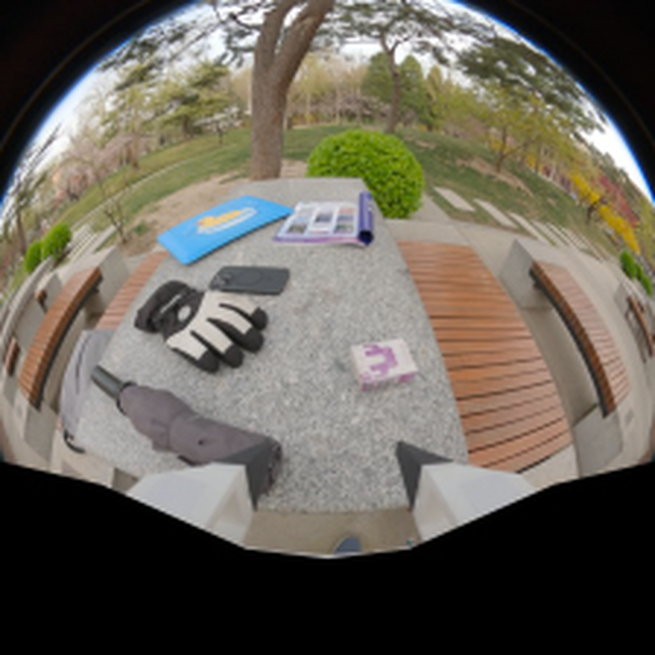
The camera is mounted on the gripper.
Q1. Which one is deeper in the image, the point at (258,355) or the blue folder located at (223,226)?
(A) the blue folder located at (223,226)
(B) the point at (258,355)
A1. A

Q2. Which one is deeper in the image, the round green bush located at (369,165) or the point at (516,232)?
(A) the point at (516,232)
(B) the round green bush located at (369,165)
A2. A

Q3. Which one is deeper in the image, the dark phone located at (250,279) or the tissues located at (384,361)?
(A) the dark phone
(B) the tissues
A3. A

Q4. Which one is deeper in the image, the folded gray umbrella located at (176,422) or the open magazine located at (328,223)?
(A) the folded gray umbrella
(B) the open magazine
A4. B

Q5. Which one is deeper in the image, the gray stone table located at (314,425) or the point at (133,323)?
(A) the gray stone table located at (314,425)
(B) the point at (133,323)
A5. B

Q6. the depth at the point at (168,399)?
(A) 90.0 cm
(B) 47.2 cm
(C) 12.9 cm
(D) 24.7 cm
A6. D

